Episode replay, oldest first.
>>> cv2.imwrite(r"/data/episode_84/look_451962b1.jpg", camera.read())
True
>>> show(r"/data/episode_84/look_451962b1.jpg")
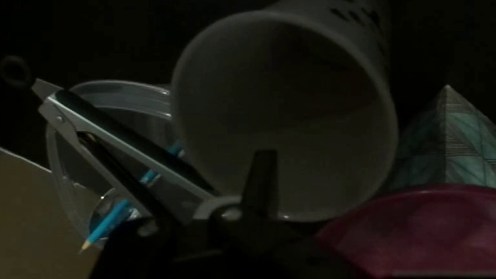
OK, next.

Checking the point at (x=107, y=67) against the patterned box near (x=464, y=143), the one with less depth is the patterned box near (x=464, y=143).
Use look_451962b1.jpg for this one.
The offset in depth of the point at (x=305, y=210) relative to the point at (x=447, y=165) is -0.060 m.
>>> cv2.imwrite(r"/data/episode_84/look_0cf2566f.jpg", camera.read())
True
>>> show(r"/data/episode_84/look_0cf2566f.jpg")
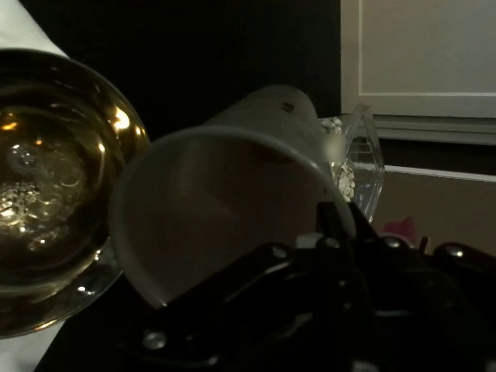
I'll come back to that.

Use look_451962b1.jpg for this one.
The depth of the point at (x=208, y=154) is 0.204 m.
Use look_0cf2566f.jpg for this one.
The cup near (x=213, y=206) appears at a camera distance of 0.229 m.
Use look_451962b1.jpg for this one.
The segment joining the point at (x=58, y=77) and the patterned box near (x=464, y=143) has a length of 0.369 m.
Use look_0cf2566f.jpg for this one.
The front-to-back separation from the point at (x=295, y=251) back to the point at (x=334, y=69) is 0.421 m.
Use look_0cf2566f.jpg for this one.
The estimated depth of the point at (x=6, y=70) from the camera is 0.157 m.
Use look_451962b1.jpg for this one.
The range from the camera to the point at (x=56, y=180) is 0.402 m.
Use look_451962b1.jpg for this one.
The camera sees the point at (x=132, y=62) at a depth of 0.431 m.
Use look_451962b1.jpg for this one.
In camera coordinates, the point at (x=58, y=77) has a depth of 0.470 m.
